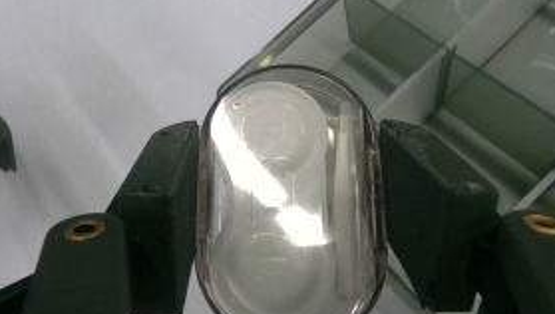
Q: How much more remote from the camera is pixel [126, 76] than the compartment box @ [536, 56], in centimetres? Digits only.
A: 5.3
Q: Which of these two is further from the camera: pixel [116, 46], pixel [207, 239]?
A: pixel [116, 46]
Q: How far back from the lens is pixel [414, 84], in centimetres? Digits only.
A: 14.2
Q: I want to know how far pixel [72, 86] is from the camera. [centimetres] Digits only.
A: 23.6
